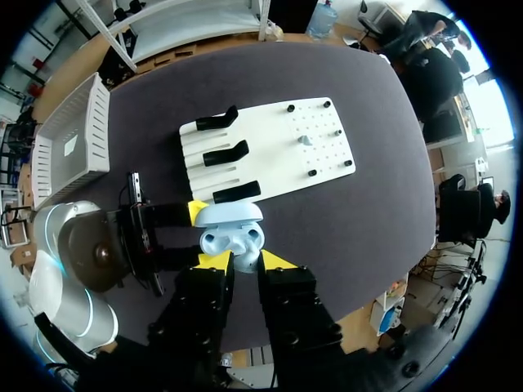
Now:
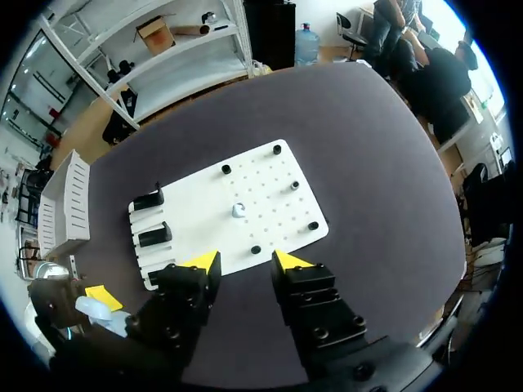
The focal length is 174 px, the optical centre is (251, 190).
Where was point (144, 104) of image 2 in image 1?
[143, 45]
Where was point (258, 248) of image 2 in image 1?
[315, 172]
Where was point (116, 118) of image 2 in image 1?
[112, 58]
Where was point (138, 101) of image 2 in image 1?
[138, 42]
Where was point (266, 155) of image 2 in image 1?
[319, 106]
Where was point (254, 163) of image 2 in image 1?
[310, 109]
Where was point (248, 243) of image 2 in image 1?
[305, 168]
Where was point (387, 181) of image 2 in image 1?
[390, 149]
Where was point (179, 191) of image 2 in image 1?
[245, 118]
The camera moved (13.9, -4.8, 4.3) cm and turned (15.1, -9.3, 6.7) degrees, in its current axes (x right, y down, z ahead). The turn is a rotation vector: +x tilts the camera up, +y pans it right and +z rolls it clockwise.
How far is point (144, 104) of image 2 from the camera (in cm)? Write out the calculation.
Match in image 1: (143, 45)
Lens distortion: too large to triangulate
Depth ≈ 124.4 cm
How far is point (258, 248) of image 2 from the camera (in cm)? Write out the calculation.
Match in image 1: (315, 172)
Lens distortion: small
With the camera's turn undone = (315, 172) rotated by (-15.1, 9.3, -6.7) degrees = (350, 209)
Shift in x = 350 − 258 = 92 px
Pixels from centre = 350 − 251 = 99 px
Depth = (focal length × move right − pixels from centre × move ahead) / shift = (174 × 13.9 − 99 × 4.3) / 92 = (2418.6 − 425.7) / 92 = 1992.9 / 92 = 21.7 cm
